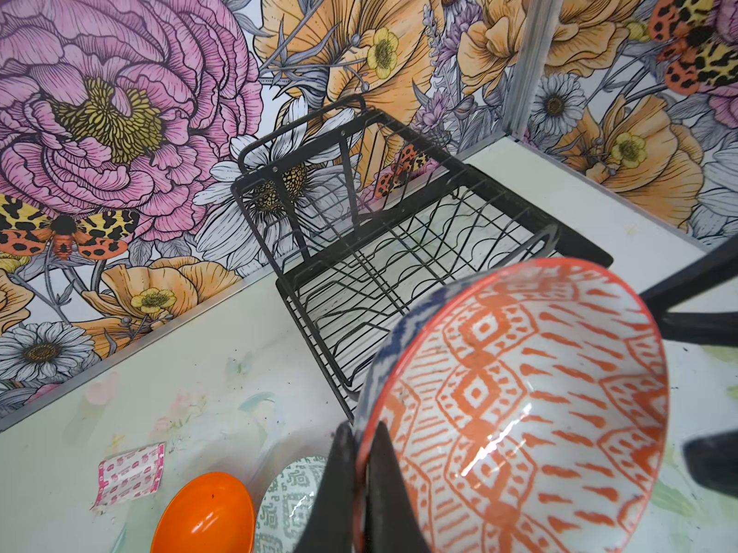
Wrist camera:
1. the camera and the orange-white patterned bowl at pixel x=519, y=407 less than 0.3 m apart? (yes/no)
yes
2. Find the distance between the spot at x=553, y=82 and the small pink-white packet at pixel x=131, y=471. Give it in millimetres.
971 mm
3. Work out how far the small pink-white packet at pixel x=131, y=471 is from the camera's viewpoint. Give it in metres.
0.427 m
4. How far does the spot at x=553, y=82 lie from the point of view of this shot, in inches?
25.2 in
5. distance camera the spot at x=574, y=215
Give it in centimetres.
57.1 cm
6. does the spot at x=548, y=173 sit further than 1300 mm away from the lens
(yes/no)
no
